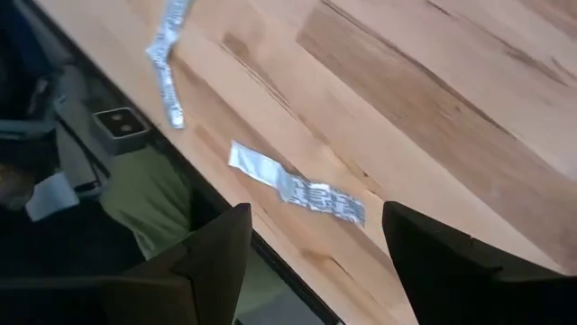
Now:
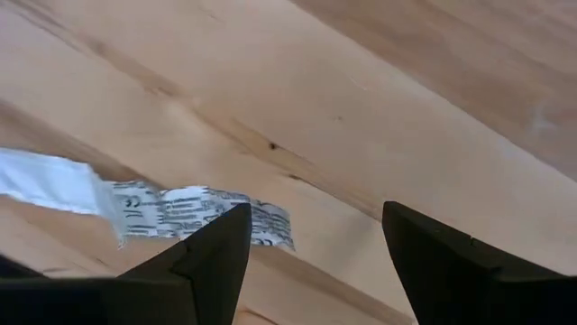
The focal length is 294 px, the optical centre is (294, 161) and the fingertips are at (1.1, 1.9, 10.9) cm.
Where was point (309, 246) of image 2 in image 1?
[371, 227]
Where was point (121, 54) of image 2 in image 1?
[309, 121]
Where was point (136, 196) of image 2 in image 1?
[296, 182]
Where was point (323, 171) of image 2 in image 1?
[386, 192]
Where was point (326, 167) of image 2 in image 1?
[388, 190]
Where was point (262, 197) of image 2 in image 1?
[355, 197]
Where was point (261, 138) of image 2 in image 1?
[361, 170]
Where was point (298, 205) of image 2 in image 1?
[371, 205]
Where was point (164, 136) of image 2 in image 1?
[317, 159]
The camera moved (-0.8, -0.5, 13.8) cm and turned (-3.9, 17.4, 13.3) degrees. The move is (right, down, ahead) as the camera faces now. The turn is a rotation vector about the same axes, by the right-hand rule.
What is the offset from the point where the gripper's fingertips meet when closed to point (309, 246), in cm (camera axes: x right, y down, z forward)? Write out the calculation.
In image 1: (371, 227)
Lens distortion: small
Without the rotation = (371, 227) rotated by (3.9, -17.4, -13.3) degrees = (291, 196)
Shift in y = 196 - 246 = -50 px
Pixels from centre = 196 - 161 = 35 px
Depth = (focal length * move down - pixels from centre * move ahead) / shift = (294 * (-0.5) - 35 * 13.8) / (-50) = (-147 - 483) / (-50) = -630 / (-50) = 12.6 cm
Right of the camera = (x - centre x) * depth / focal length = (309 - 294) * 12.6 / 294 = 0.6 cm
Down from the camera = (y - centre y) * depth / focal length = (246 - 161) * 12.6 / 294 = 3.6 cm
Offset = (right, down, depth) - fingertips = (0.6, 3.6, 12.6) - (1.1, 1.9, 10.9) = (-0.5, 1.7, 1.7) cm
Between the fingers? no
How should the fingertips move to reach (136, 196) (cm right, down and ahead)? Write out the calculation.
In image 1: (296, 182)
Lens distortion: small
Without the rotation = (296, 182) rotated by (3.9, -17.4, -13.3) degrees = (208, 172)
Shift in x = 208 - 136 = 72 px
Pixels from centre = 208 - 294 = -86 px
Depth = (focal length * move right - pixels from centre * move ahead) / shift = (294 * (-0.8) - (-86) * 13.8) / 72 = (-235.2 - (-1186.8)) / 72 = 951.6 / 72 = 13.2 cm
Right of the camera = (x - centre x) * depth / focal length = (136 - 294) * 13.2 / 294 = -7.1 cm
Down from the camera = (y - centre y) * depth / focal length = (196 - 161) * 13.2 / 294 = 1.6 cm
Offset = (right, down, depth) - fingertips = (-7.1, 1.6, 13.2) - (1.1, 1.9, 10.9) = (-8.2, -0.3, 2.3) cm
Between the fingers? no
